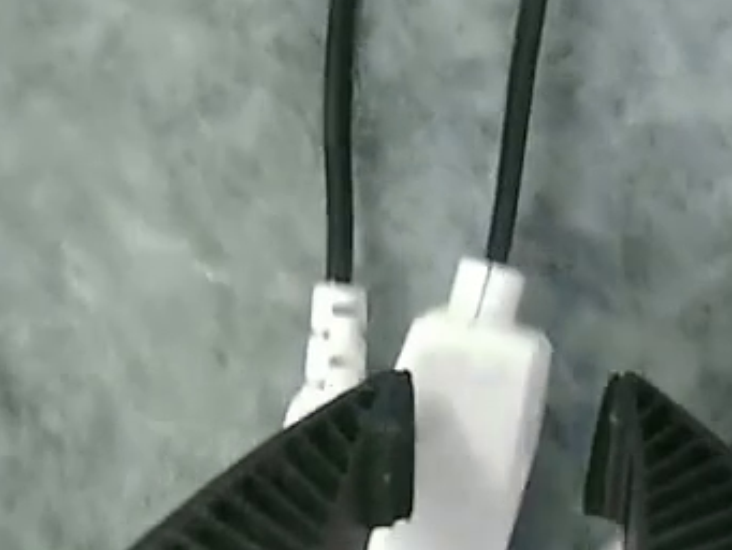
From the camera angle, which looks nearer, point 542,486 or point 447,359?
point 447,359

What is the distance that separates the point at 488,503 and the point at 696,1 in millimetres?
78

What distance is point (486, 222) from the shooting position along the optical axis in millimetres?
145

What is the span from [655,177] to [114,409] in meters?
0.09

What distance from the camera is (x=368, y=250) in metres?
0.15

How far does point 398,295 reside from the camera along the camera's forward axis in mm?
149

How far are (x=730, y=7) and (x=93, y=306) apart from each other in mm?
106

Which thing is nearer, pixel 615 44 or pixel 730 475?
pixel 730 475

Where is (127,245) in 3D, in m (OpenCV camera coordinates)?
(-0.036, -0.005, 0.154)

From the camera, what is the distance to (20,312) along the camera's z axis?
0.519ft

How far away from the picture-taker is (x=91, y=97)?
15.3 cm

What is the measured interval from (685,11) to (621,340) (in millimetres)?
50

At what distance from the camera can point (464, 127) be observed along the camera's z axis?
0.14 metres

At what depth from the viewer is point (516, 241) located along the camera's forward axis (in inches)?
5.70

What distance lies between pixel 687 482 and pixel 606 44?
6.8 cm

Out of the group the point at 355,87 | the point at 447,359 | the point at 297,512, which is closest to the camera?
the point at 297,512

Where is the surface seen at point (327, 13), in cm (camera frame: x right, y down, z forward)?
(-0.6, -3.9, 14.6)

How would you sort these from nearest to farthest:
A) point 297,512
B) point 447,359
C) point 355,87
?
point 297,512
point 447,359
point 355,87

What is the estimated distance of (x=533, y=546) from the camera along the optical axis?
0.491 ft

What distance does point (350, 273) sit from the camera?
0.15 metres

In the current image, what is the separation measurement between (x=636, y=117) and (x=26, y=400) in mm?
104

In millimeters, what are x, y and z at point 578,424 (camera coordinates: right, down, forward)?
(33, 23, 146)

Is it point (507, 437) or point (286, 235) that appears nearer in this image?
point (507, 437)
